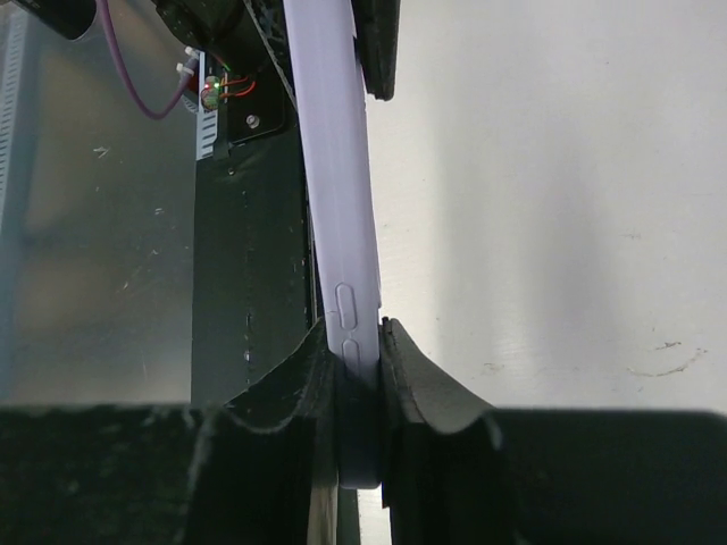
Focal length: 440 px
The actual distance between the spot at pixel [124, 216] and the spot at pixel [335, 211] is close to nineteen inches.
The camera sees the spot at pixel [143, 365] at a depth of seventeen inches.
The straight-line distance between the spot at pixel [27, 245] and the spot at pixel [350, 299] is twenty-four inches.
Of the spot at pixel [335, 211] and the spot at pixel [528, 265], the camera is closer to the spot at pixel [335, 211].
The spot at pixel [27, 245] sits twenty-two inches from the camera.
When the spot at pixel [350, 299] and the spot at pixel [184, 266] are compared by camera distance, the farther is the spot at pixel [184, 266].
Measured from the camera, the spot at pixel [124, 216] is twenty inches away.
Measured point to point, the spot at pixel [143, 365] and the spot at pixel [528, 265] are fifteen inches apart.
